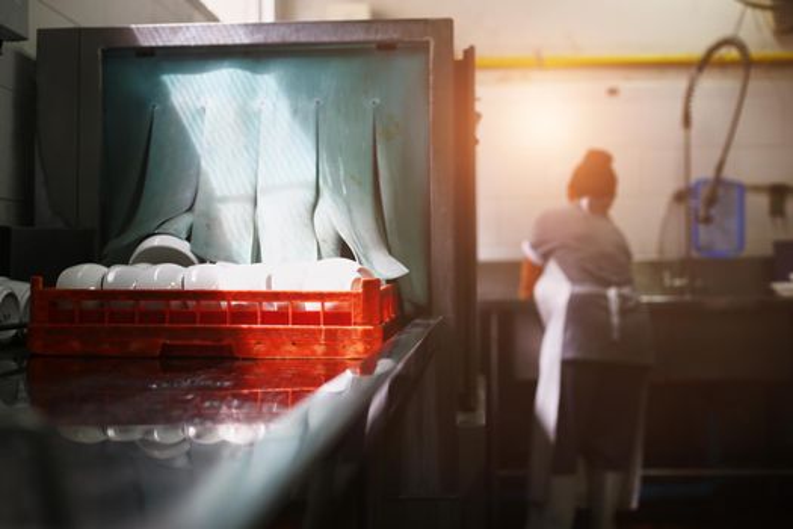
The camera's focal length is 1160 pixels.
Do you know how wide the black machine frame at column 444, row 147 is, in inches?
I'd say 28.4in.

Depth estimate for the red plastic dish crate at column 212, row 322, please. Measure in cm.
I'd estimate 154.5cm.

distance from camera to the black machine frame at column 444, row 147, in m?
Somewhere near 1.825m.

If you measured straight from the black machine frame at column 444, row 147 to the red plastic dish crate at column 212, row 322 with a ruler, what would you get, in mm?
Estimated: 501mm.

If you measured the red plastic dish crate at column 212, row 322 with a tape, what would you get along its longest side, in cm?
It's 48.8cm long.

